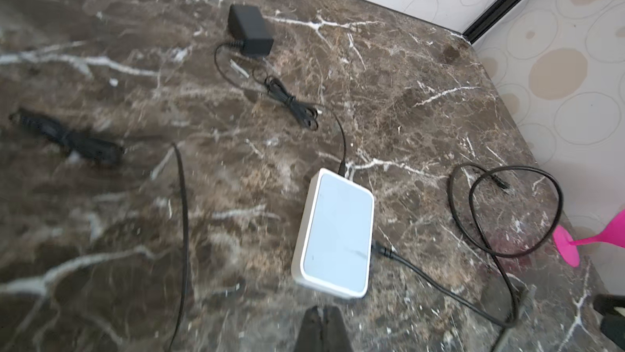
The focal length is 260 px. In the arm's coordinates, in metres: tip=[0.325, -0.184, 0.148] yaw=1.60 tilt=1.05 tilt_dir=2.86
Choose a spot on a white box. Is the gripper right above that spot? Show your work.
White box: pixel (333, 246)
Where the gripper would land: (232, 329)
Gap right in the picture ≈ 0.077 m
Gap up in the picture ≈ 0.062 m
Picture right, in the arm's axes = (cos(yaw), sin(yaw)) = (cos(1.60), sin(1.60)) = (-0.029, 1.000)
Picture up, in the arm's axes = (-sin(yaw), cos(yaw)) = (-1.000, -0.029)
Move = gap right · picture right + gap up · picture up = 0.077 · (-0.029, 1.000) + 0.062 · (-1.000, -0.029) = (-0.064, 0.075) m
Target = tip + move = (0.325, -0.184) + (-0.064, 0.075) = (0.261, -0.109) m
Distance to move = √((-0.064)² + 0.075²) = 0.099 m
Lined up (within 0.02 m)? 0.099 ≥ 0.02, so no
